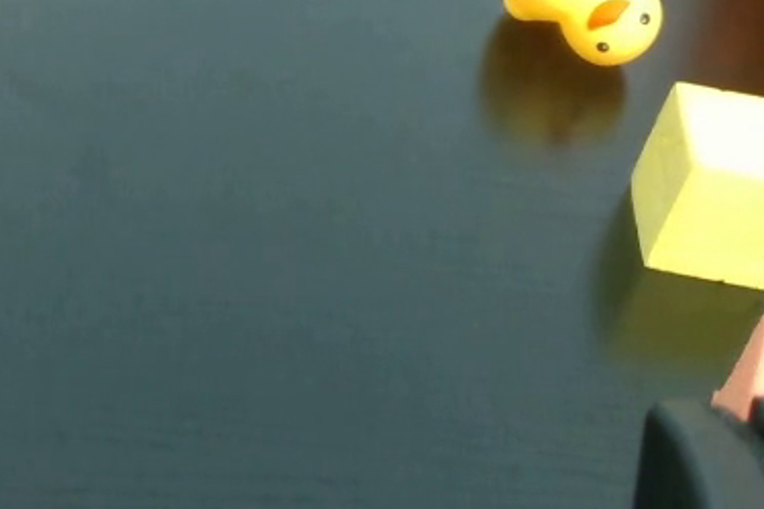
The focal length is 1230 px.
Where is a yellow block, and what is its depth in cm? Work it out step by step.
Location: (732, 190)
Edge pixels: (717, 279), (751, 97)
Apparent size = √((751 - 717)² + (279 - 97)²) = 185 px
Real size ≈ 4.9 cm
Distance from the camera = focal length × real size / apparent size = 1230 × 4.9 / 185 = 32.6 cm
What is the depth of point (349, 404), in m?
0.281
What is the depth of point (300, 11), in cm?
40.2
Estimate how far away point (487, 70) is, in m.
0.393
